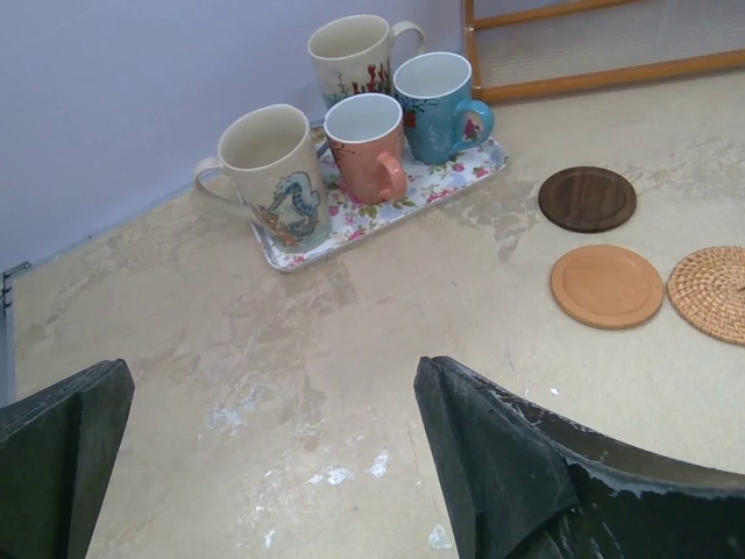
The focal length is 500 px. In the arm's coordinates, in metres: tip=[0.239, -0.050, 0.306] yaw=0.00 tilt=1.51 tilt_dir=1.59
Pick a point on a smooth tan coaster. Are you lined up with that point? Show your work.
Smooth tan coaster: pixel (608, 288)
Spot straight below the gripper: (392, 558)
Error right in the picture ≈ 0.218 m
Error up in the picture ≈ 0.203 m
Picture right, in the arm's axes = (cos(yaw), sin(yaw)) = (cos(0.00), sin(0.00)) = (1.000, 0.000)
Picture up, in the arm's axes = (-sin(yaw), cos(yaw)) = (0.000, 1.000)
Move = error right × picture right + error up × picture up = 0.218 × (1.000, 0.000) + 0.203 × (0.000, 1.000) = (0.218, 0.203) m
Goal = tip + move = (0.239, -0.050) + (0.218, 0.203) = (0.457, 0.153) m
Distance to move = √(0.218² + 0.203²) = 0.298 m
Lined up (within 0.02 m)? 0.298 ≥ 0.02, so no
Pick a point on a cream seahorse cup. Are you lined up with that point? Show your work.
Cream seahorse cup: pixel (292, 198)
Spot straight below the gripper: (392, 558)
Error right in the picture ≈ -0.052 m
Error up in the picture ≈ 0.302 m
Picture right, in the arm's axes = (cos(yaw), sin(yaw)) = (cos(0.00), sin(0.00)) = (1.000, 0.000)
Picture up, in the arm's axes = (-sin(yaw), cos(yaw)) = (0.000, 1.000)
Move = error right × picture right + error up × picture up = -0.052 × (1.000, 0.000) + 0.302 × (0.000, 1.000) = (-0.052, 0.302) m
Goal = tip + move = (0.239, -0.050) + (-0.052, 0.302) = (0.187, 0.252) m
Distance to move = √((-0.052)² + 0.302²) = 0.306 m
Lined up (within 0.02 m)? 0.306 ≥ 0.02, so no
